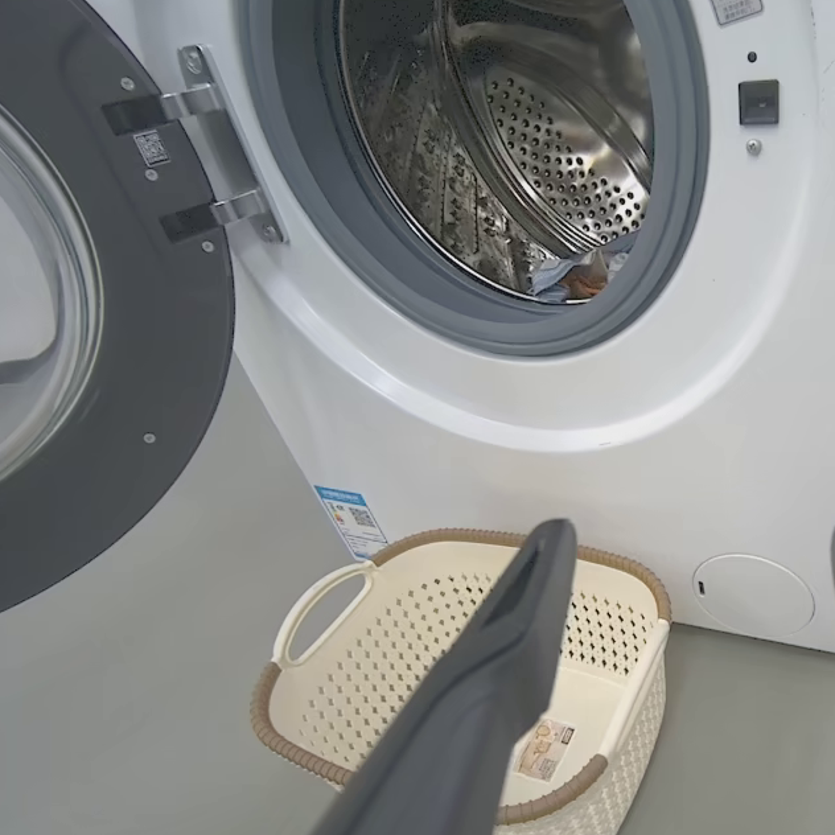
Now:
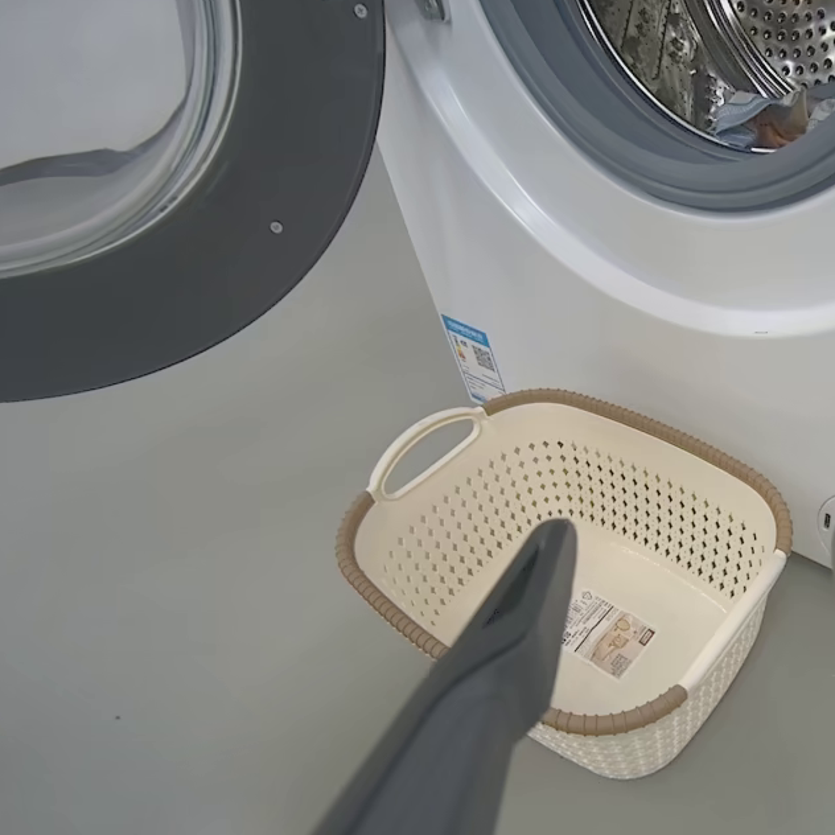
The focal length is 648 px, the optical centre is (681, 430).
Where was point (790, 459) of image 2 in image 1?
[656, 542]
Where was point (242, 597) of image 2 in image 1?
[148, 814]
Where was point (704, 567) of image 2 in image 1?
[600, 655]
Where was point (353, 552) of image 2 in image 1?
[269, 721]
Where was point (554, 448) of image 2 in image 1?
[445, 583]
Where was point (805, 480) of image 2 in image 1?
[672, 557]
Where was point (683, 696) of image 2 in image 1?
[605, 764]
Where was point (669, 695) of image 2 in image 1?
[592, 764]
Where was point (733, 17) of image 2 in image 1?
[533, 192]
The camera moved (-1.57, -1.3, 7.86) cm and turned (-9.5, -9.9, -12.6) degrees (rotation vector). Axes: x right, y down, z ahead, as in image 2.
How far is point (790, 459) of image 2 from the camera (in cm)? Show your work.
Match in image 1: (656, 542)
Lens distortion: small
Without the rotation = (656, 542) rotated by (9.5, 9.9, 12.6) degrees = (755, 439)
Disparity in x = 755 - 790 = -35 px
Pixels from centre = 755 - 681 = 74 px
Depth = (focal length * move right - pixels from centre * move ahead) / disparity = (648 * (-1.57) - 74 * 7.86) / (-35) = (-1017.36 - 581.64) / (-35) = -1599 / (-35) = 45.7 cm
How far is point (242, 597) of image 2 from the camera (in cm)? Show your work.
Match in image 1: (148, 814)
Lens distortion: too large to triangulate
Depth by eye ~ 54.6 cm
